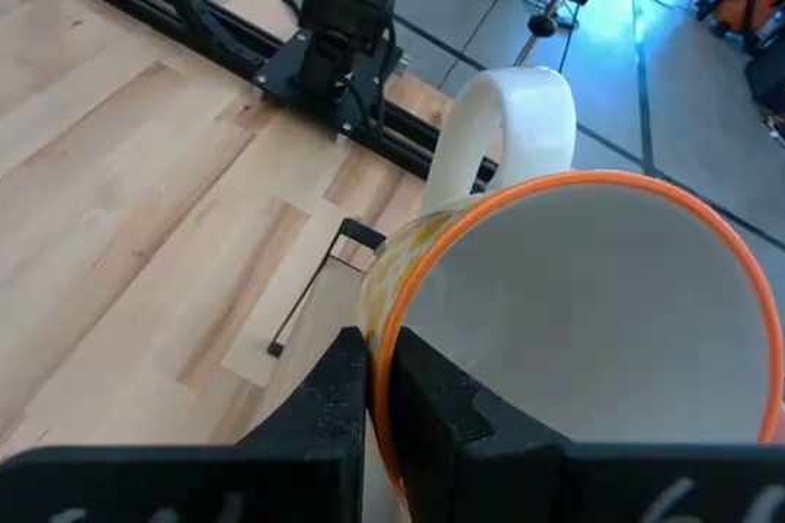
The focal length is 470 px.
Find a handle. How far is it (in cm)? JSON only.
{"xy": [518, 100], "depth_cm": 10.9}
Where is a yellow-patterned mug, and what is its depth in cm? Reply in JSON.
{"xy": [573, 278], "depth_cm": 12.8}
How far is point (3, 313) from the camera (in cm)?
33.0
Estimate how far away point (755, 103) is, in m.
3.018
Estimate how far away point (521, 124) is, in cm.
10.8
